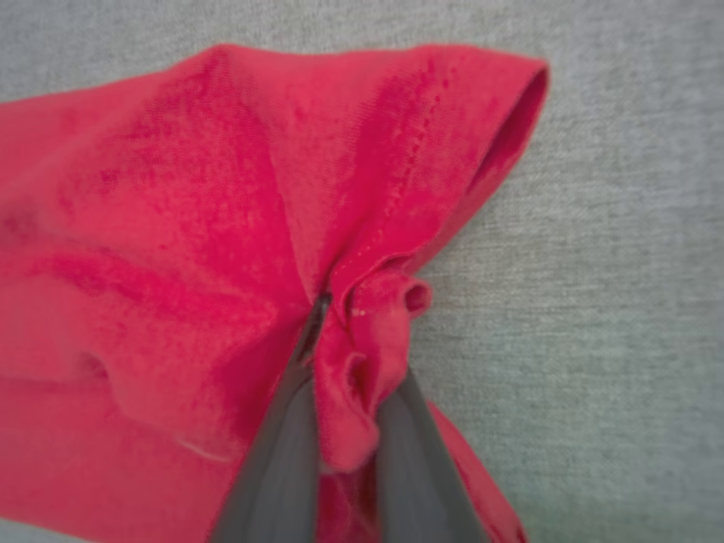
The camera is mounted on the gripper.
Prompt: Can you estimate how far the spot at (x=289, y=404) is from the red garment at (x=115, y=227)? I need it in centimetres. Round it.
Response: ~7 centimetres

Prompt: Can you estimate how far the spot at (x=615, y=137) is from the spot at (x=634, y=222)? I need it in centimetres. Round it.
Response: ~2 centimetres

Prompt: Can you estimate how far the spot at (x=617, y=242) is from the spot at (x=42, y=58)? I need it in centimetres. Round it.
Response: ~19 centimetres

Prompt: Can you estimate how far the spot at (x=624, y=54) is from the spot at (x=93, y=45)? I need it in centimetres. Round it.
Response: ~15 centimetres

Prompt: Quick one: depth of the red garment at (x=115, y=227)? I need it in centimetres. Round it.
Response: Somewhere near 10 centimetres.

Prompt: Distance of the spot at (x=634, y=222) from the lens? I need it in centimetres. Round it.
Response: Depth: 8 centimetres.

